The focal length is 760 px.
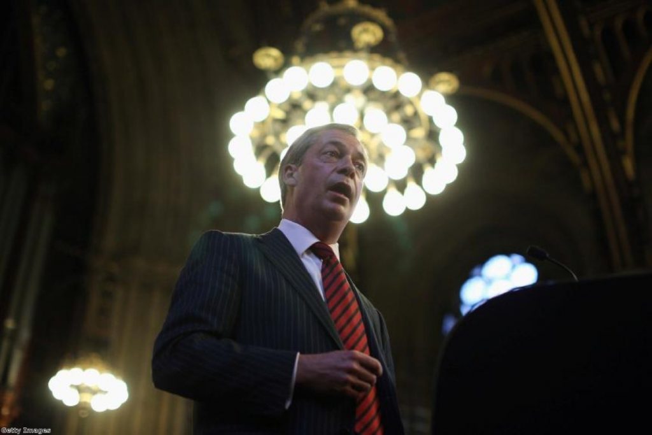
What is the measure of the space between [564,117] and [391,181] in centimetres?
195

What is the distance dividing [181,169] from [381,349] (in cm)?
721

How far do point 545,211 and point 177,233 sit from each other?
15.9ft

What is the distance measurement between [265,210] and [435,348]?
3.44 m

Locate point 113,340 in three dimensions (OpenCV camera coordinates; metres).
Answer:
(-2.19, 1.26, 7.79)

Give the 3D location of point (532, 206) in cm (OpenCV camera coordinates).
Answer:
(279, -15, 1025)

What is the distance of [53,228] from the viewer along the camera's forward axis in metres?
8.22

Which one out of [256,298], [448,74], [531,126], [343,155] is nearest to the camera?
[256,298]

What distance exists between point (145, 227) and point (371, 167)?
10.8ft

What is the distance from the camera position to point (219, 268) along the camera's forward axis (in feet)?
5.62

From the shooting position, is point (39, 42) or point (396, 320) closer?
point (39, 42)

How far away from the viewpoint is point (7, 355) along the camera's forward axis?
7.04 m

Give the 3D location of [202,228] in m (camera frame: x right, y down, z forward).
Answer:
(-1.41, 0.12, 8.66)

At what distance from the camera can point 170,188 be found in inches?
346

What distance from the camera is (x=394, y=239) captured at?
11.2 m

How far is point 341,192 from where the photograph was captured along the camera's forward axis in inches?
78.2

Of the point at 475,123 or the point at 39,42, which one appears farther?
the point at 475,123

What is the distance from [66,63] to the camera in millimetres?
8836

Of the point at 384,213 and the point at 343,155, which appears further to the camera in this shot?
the point at 384,213

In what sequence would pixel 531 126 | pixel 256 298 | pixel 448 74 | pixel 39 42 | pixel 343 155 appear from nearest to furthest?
pixel 256 298 → pixel 343 155 → pixel 448 74 → pixel 39 42 → pixel 531 126

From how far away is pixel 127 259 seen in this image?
826 centimetres

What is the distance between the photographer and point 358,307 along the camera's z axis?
6.24 ft

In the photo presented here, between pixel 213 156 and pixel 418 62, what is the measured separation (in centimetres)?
264
